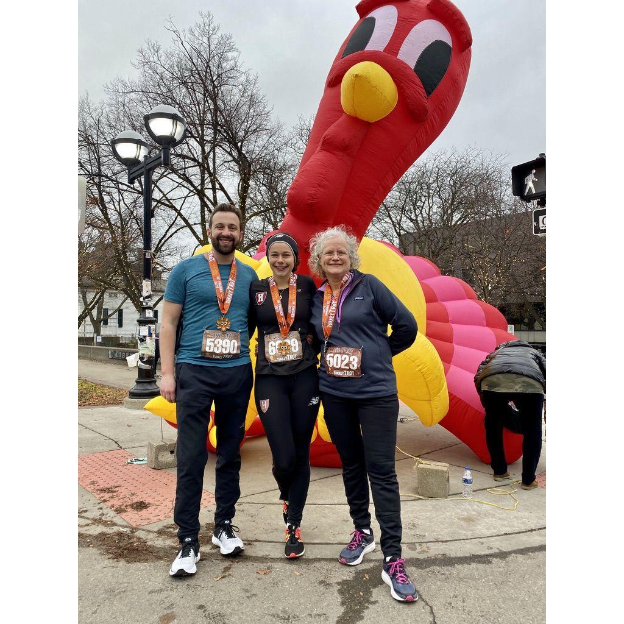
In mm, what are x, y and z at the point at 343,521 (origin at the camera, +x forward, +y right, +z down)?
(3529, 237, 1548)

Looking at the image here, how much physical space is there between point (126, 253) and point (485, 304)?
15.4 m

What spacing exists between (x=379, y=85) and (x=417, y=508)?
3509mm

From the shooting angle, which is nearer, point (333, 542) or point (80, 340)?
point (333, 542)

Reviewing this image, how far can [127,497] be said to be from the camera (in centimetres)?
403

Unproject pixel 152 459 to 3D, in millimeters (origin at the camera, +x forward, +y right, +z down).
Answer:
(4852, -1620, 1496)

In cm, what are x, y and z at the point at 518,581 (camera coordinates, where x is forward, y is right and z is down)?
(272, 118, 154)

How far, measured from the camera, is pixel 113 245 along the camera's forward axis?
17.6 metres

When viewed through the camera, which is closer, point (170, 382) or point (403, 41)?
point (170, 382)

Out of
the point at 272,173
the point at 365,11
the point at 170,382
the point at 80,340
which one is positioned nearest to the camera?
the point at 170,382

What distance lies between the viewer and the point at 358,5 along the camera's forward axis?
4871 millimetres

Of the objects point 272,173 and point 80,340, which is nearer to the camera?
point 272,173

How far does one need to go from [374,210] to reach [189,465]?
3.08m

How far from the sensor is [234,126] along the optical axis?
1594cm

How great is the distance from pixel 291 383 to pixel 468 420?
269cm

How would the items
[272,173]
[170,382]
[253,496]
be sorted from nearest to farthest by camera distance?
[170,382] < [253,496] < [272,173]

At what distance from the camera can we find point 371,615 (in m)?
2.36

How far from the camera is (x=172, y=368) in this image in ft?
9.54

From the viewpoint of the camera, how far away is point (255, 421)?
4.98 m

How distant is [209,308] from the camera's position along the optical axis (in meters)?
2.91

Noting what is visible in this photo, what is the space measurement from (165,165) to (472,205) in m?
15.3

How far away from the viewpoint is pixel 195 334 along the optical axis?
2893 millimetres

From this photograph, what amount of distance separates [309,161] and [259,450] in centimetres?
323
